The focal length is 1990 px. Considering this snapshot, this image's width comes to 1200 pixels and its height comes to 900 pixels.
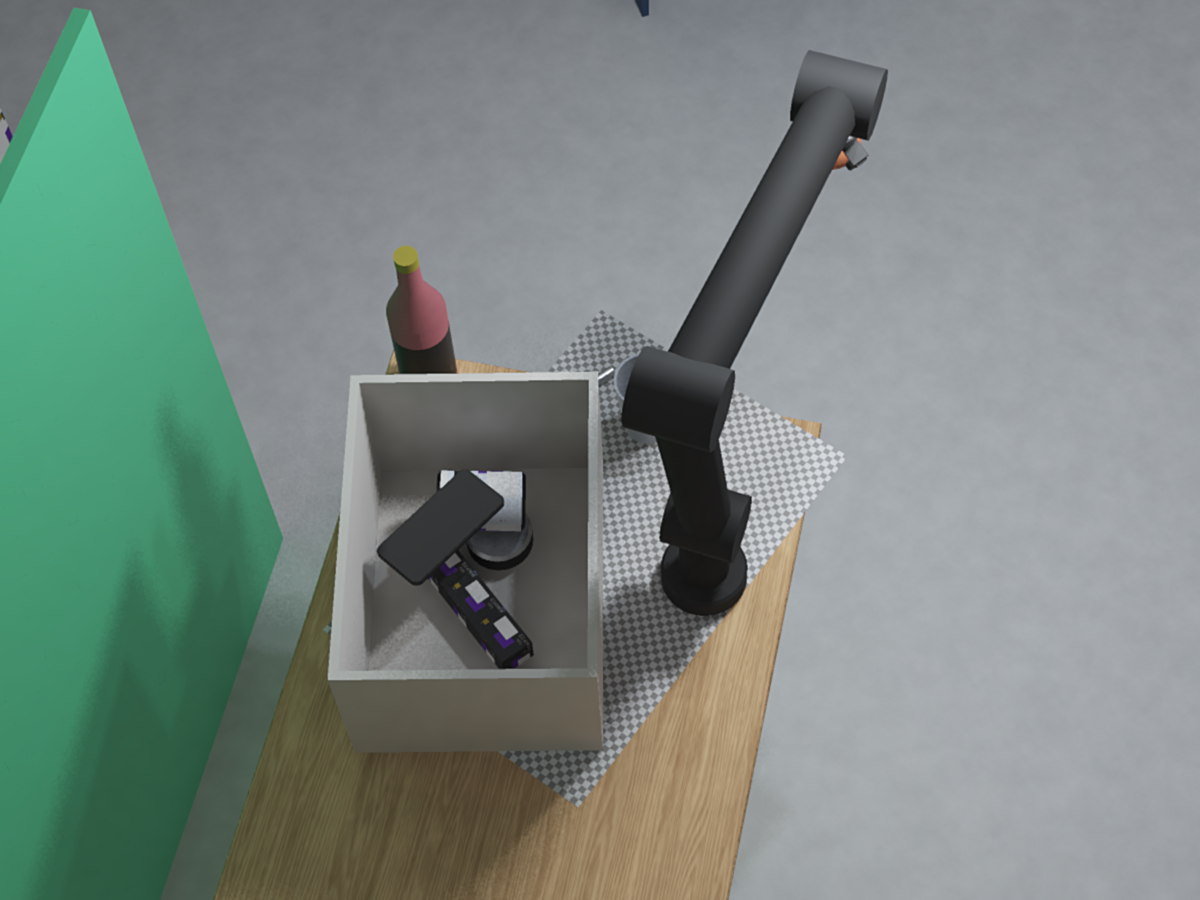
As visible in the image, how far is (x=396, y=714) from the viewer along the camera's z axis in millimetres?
2295

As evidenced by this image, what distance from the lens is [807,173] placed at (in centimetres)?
210.5

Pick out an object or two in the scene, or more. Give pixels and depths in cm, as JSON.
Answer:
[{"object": "box", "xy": [482, 613], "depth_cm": 244.0}, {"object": "phone", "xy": [440, 527], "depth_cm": 240.5}]

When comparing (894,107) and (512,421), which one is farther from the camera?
(894,107)

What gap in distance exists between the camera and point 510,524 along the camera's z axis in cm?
245.5

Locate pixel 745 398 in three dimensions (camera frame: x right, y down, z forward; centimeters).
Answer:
(19.3, -6.8, 263.3)

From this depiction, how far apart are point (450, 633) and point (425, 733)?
16.6 centimetres

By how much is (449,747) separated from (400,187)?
61.90 inches

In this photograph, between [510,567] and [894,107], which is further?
[894,107]

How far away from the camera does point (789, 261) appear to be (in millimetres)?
3585

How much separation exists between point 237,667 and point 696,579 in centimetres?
106.2

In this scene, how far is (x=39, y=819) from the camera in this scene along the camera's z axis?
98.34 inches

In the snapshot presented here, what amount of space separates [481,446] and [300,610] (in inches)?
33.44

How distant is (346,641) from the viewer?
2.278 metres

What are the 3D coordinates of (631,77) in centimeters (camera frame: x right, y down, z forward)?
(6.0, -71.5, 381.1)

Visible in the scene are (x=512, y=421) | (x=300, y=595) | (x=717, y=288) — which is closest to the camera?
(x=717, y=288)

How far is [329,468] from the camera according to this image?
3399 millimetres

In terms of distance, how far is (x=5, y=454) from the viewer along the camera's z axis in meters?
2.211
